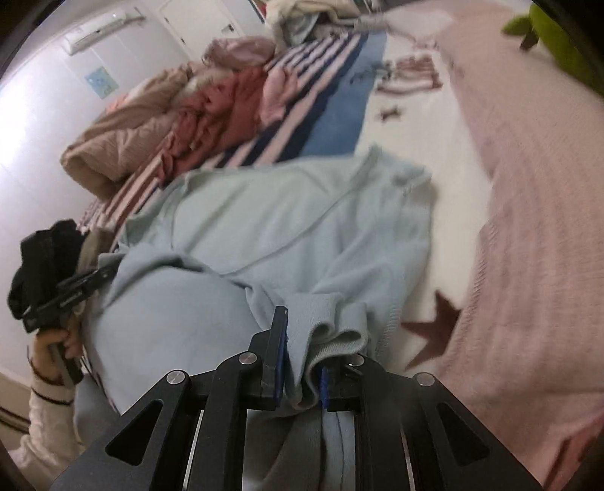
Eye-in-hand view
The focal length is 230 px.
Operator: Determine whether the point at (x=144, y=274) is positioned farther from the camera than the point at (x=456, y=241).
Robot: yes
Operator: From the camera's point of view, which is nearer: the point at (x=277, y=215) or the point at (x=415, y=209)?
Robot: The point at (x=415, y=209) sits closer.
Operator: farther from camera: the point at (x=353, y=237) than the point at (x=159, y=95)?
Robot: no
Operator: From the camera, how far is the point at (x=133, y=130)?
Robot: I'd estimate 22.9 inches.
Operator: How distant is the point at (x=277, y=215) from the point at (x=353, y=237)?
Robot: Around 2.9 inches.
